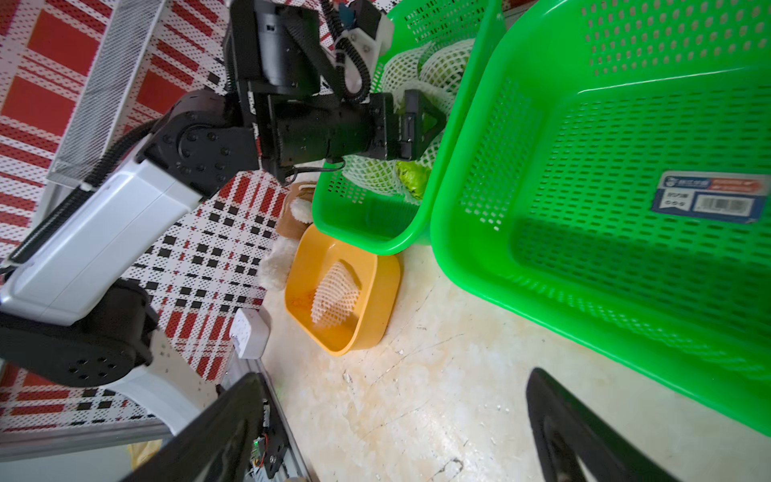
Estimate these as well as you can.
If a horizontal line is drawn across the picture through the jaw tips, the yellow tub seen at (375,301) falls above it.
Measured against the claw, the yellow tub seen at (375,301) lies left.
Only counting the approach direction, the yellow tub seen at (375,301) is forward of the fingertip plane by 22.6 cm.
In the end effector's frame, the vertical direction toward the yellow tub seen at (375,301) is down.
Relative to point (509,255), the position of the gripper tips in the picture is lower.
